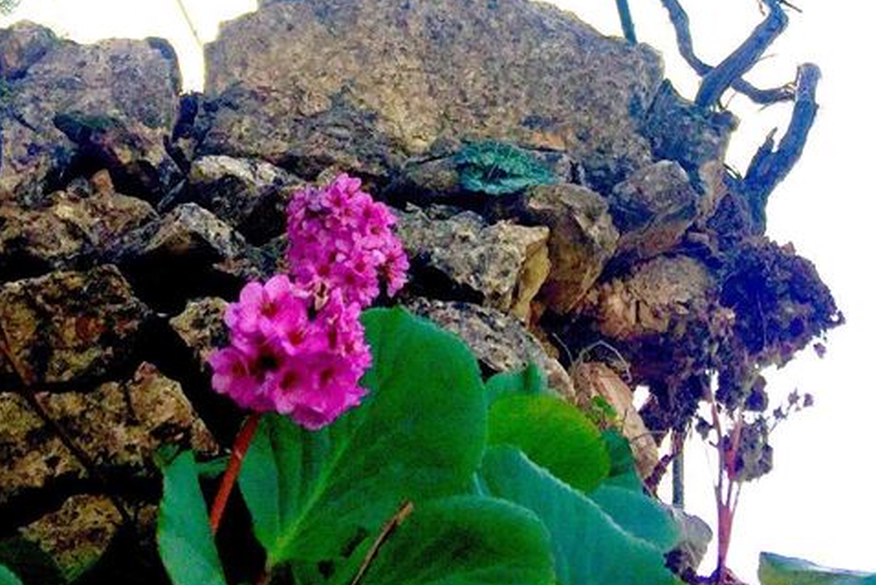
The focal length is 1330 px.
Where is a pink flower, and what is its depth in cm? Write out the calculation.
Pixel: (312, 309)
Edges: (266, 411), (365, 193)
Apparent size = √((365 - 266)² + (411 - 193)²) = 239 px
Real size ≈ 13.8 cm
Depth = focal length × real size / apparent size = 1330 × 13.8 / 239 = 76.8 cm
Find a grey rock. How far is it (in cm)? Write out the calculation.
Pixel: (415, 74)
Edges: (209, 66), (660, 81)
Apparent size = √((660 - 209)² + (81 - 66)²) = 451 px
Real size ≈ 58.7 cm
Depth = focal length × real size / apparent size = 1330 × 58.7 / 451 = 173.1 cm
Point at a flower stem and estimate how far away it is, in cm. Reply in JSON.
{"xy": [217, 521], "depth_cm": 75.5}
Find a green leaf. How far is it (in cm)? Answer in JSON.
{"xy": [448, 582], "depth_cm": 75.4}
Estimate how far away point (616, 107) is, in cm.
175.4
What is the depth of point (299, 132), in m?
1.57
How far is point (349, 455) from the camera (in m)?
0.81
